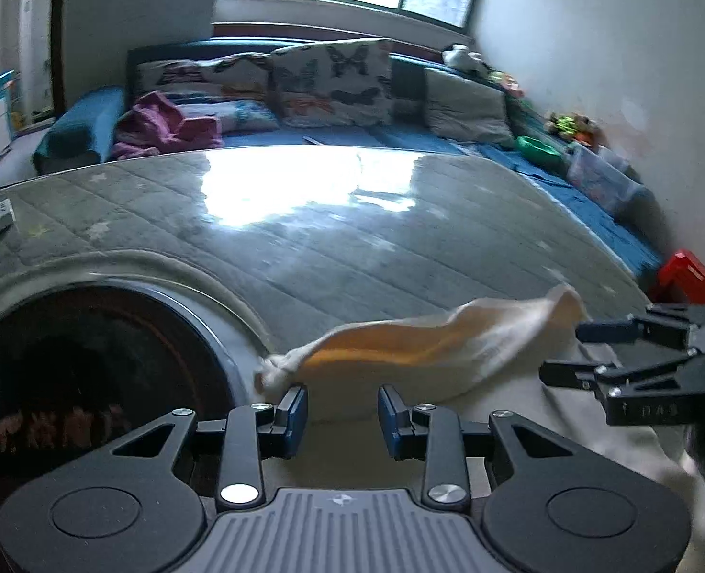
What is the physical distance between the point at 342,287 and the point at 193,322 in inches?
4.29

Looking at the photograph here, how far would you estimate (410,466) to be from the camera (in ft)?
0.543

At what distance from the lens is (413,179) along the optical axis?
0.429 meters

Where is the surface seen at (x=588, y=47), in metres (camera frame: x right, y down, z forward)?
(1.523, -1.568, 1.521)

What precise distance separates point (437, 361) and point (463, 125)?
197.6cm

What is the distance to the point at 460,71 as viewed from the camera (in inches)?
74.82

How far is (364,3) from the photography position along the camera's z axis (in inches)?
80.29

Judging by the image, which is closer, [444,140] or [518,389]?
[518,389]

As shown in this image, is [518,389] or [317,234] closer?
[518,389]

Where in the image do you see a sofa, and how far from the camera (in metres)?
(341, 136), 1.471 metres

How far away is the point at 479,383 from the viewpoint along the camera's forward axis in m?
0.206

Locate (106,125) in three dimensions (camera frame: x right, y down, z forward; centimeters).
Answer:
(-82.3, -56.0, 90.3)

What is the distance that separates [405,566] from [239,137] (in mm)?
1466

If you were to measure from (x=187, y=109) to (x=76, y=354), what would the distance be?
1337mm

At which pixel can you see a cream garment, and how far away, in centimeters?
[389, 352], 19.1 centimeters

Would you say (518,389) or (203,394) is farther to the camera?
(518,389)

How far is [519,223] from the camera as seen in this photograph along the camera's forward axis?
411mm

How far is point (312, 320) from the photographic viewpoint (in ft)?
0.764

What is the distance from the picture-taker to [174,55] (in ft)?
4.063
